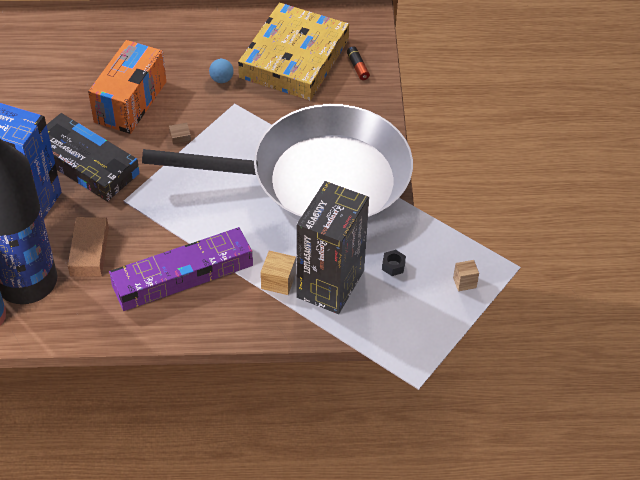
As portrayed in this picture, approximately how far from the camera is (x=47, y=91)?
2.020m

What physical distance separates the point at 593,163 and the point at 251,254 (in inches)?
58.83

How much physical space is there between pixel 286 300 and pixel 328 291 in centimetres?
7.6

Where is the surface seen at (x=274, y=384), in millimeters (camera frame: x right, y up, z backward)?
(-97, -307, -2630)

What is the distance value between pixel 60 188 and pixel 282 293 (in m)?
0.389

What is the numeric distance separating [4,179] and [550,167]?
175.3cm

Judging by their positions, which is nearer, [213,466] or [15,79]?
[15,79]

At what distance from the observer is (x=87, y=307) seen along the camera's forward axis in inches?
68.99

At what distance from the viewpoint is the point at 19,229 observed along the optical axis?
64.32 inches

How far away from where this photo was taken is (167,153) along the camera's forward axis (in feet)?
6.041

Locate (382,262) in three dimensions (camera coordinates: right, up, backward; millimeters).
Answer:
(90, -32, -1785)

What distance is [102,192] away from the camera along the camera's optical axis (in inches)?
73.37

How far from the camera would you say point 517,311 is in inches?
108.59

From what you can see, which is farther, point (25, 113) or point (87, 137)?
point (87, 137)

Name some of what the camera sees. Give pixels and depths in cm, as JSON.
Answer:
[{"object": "cube", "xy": [278, 272], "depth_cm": 174.2}, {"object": "box", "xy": [181, 268], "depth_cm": 174.8}]

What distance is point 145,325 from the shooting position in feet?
5.691

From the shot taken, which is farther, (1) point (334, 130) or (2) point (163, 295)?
(1) point (334, 130)

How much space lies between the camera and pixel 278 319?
1744 millimetres
